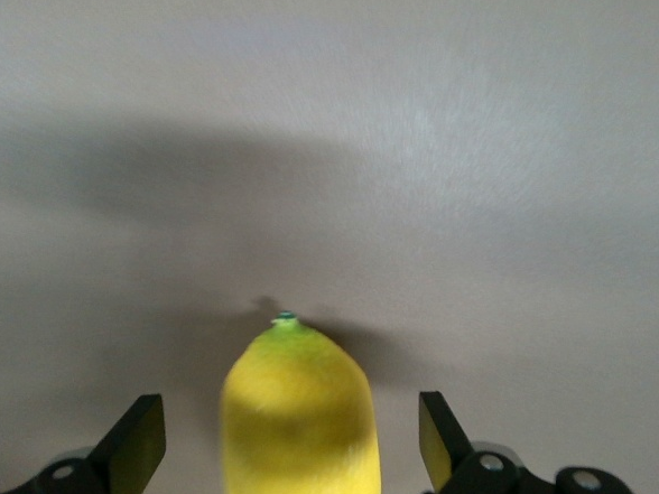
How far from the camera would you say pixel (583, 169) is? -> About 0.179 metres
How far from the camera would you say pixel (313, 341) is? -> About 0.164 metres
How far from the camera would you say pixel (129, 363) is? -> About 0.188 metres
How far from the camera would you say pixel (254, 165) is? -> About 0.173 metres
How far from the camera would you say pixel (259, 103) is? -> About 0.168 metres
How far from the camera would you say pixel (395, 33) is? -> About 0.165 metres
